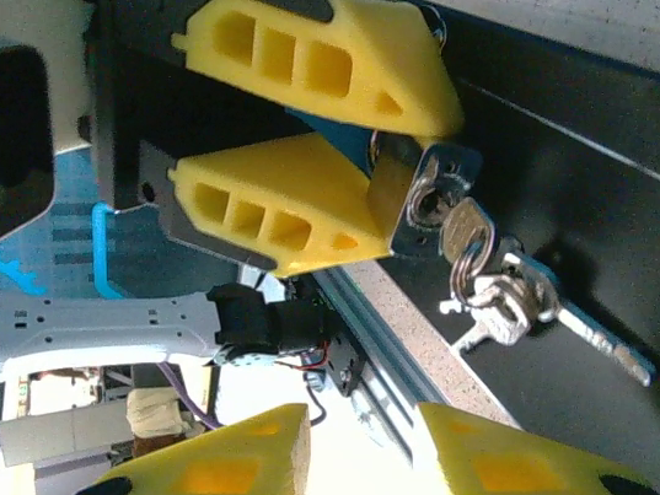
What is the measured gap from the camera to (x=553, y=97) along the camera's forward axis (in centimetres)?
9.4

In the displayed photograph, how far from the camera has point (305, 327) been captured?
1.841 feet

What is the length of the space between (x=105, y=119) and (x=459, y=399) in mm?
346

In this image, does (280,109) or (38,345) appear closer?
(280,109)

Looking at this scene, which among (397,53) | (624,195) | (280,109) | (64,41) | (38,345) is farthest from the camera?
(38,345)

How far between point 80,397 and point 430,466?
228.22 inches

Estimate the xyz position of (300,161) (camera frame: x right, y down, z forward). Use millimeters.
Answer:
(-9, -26, 145)

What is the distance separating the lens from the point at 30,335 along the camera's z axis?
40.2 centimetres

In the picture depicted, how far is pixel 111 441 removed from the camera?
4.747m

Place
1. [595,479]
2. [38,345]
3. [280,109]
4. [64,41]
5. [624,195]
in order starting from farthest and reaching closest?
[38,345] > [280,109] > [64,41] > [624,195] > [595,479]

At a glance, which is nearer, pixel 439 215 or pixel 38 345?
pixel 439 215

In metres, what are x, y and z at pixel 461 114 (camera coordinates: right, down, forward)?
(0.031, -0.032, 0.113)

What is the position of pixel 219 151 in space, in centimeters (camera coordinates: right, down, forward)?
(-3.1, -2.7, 13.8)

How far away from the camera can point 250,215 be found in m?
0.134

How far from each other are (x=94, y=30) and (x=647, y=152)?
0.131 metres

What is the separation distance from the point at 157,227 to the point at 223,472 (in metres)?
0.770

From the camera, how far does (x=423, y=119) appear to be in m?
0.104

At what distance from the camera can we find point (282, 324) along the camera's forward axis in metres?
0.548

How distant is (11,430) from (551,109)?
5.957 metres

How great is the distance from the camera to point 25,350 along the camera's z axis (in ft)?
1.305

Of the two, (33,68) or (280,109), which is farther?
(280,109)

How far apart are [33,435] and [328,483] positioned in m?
5.287

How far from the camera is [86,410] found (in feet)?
16.366
